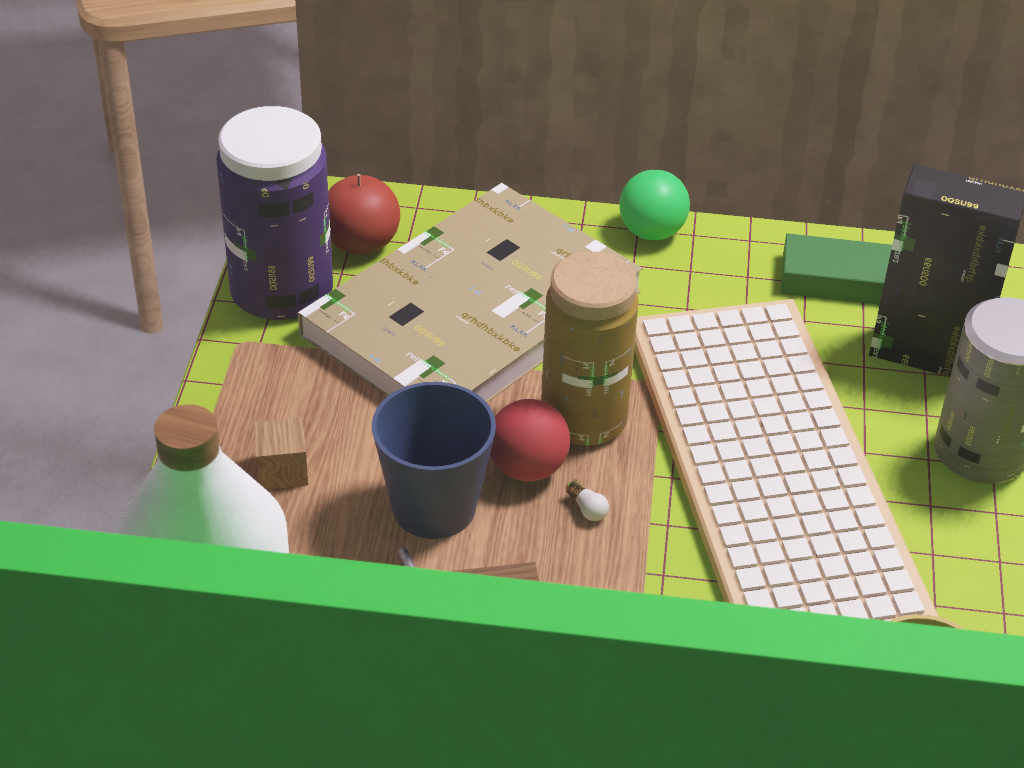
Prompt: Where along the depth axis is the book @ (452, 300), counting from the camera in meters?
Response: 1.42

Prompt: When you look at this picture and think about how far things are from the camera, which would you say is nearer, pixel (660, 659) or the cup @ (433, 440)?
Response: pixel (660, 659)

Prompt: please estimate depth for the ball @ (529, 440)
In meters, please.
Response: 1.28

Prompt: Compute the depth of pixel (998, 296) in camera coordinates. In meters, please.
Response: 1.34

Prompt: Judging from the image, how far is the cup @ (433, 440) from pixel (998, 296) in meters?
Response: 0.41

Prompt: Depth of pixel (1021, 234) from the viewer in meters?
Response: 1.77

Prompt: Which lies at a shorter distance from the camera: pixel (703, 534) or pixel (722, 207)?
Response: pixel (703, 534)

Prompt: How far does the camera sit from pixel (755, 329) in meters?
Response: 1.41

